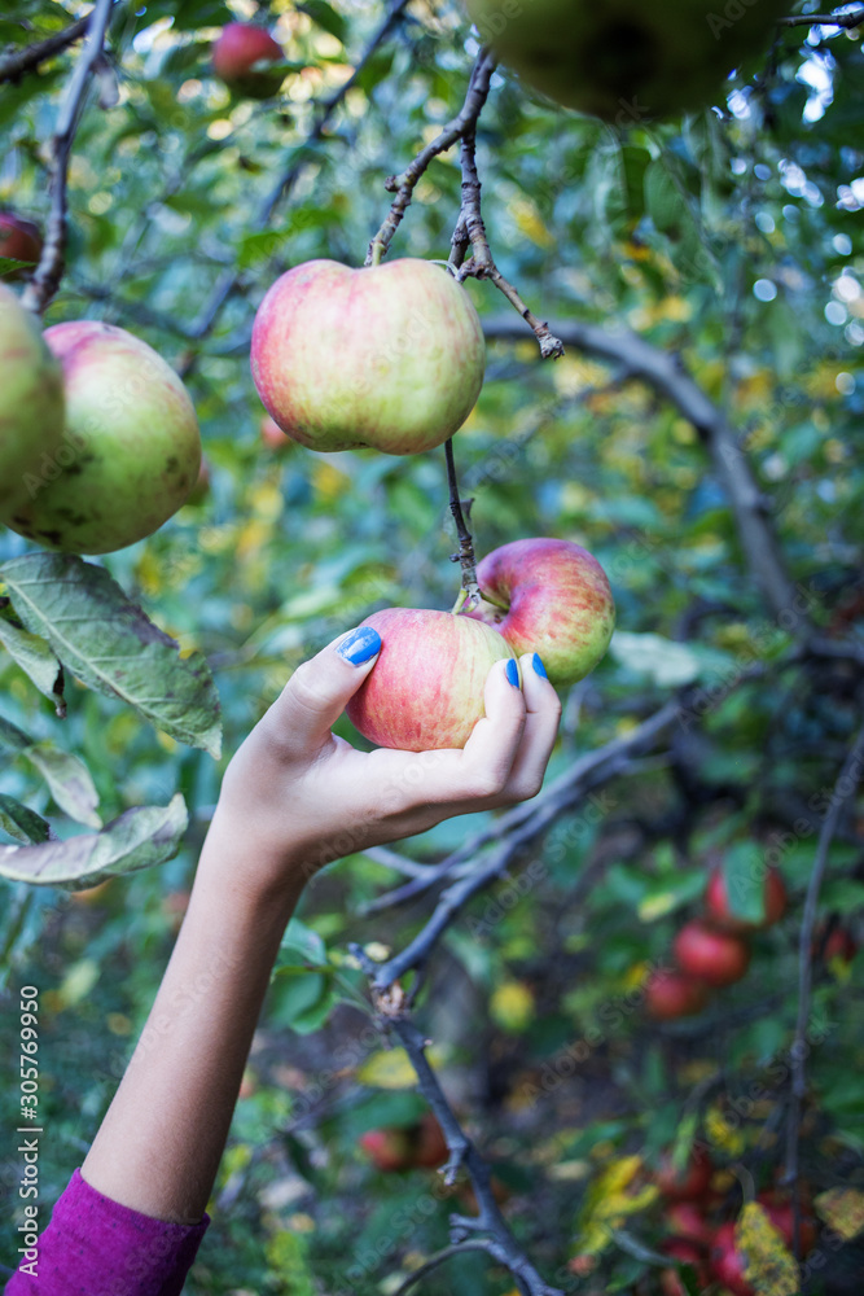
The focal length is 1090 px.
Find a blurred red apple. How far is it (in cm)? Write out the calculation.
Location: (368, 354)
Endpoints: (251, 349), (485, 362)
Apparent size = sqrt((485 - 251)^2 + (362 - 349)^2) = 234 px
True size ≈ 7.8 cm
Distance from the camera = focal length * true size / apparent size = 1090 * 7.8 / 234 = 36.3 cm
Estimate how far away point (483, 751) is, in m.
0.37
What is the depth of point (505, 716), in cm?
36.9
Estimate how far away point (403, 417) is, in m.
0.36
